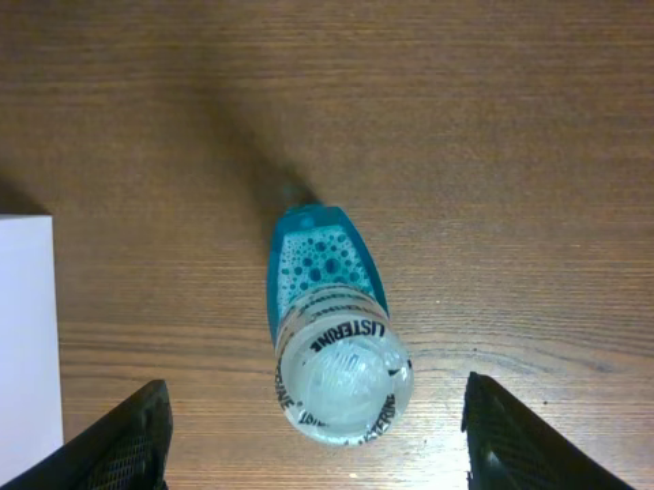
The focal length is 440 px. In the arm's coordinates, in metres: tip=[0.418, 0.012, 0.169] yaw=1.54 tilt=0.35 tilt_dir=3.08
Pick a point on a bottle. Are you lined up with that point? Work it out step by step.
Bottle: at (342, 372)
Going straight down, the gripper lands at: (300, 399)
Error right in the picture ≈ 0.009 m
Error up in the picture ≈ 0.006 m
Picture right, in the arm's axes = (cos(yaw), sin(yaw)) = (cos(1.54), sin(1.54)) = (0.031, 1.000)
Picture up, in the arm's axes = (-sin(yaw), cos(yaw)) = (-1.000, 0.031)
Move = error right × picture right + error up × picture up = 0.009 × (0.031, 1.000) + 0.006 × (-1.000, 0.031) = (-0.006, 0.009) m
Goal = tip + move = (0.418, 0.012) + (-0.006, 0.009) = (0.412, 0.021) m
Distance to move = √((-0.006)² + 0.009²) = 0.011 m
Lined up (within 0.02 m)? 0.011 < 0.02, so yes
